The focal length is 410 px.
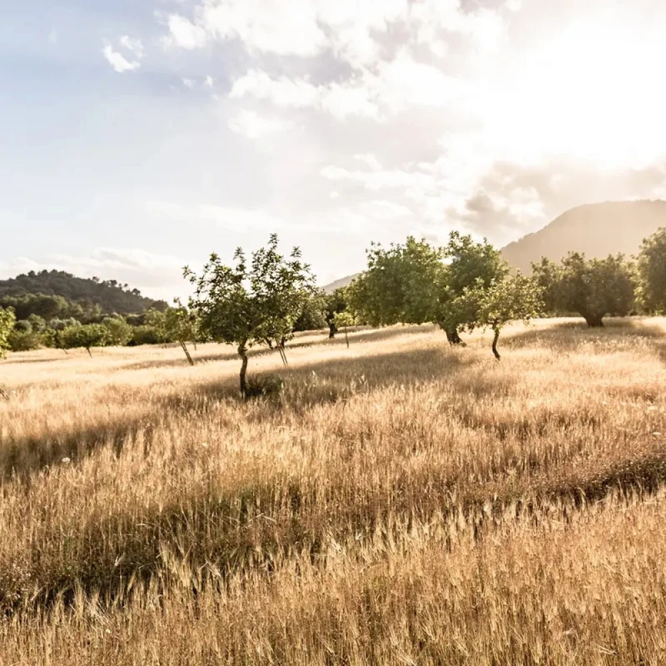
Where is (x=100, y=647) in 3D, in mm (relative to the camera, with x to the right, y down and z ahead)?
(-1522, 2053, 2699)

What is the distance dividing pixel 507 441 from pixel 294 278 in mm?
11135

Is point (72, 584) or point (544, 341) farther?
point (544, 341)

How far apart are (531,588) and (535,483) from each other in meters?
2.80

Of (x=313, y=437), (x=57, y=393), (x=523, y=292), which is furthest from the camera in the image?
(x=523, y=292)

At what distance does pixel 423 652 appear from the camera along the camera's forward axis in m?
2.31

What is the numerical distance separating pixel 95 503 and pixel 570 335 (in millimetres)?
33114

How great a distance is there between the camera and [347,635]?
2.61 m

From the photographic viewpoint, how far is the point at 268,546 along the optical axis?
14.0ft

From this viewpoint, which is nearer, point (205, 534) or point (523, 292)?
point (205, 534)

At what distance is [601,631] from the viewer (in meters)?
2.40

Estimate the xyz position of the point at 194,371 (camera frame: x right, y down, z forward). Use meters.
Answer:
(-8.00, 2.26, 23.91)

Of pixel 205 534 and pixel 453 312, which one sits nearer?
pixel 205 534

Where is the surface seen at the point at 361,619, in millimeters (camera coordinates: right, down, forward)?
(198, 1951, 2816)

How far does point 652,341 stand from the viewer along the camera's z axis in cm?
2564

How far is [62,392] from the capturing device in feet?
52.2

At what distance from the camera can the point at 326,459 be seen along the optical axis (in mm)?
6219

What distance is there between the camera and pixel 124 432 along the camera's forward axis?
8.96 metres

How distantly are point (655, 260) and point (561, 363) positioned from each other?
73.8ft

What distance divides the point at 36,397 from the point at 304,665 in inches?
641

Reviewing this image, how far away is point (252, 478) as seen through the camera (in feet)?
18.4

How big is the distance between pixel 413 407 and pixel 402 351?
2104cm

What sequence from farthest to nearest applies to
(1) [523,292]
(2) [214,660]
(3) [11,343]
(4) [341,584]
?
(3) [11,343] → (1) [523,292] → (4) [341,584] → (2) [214,660]
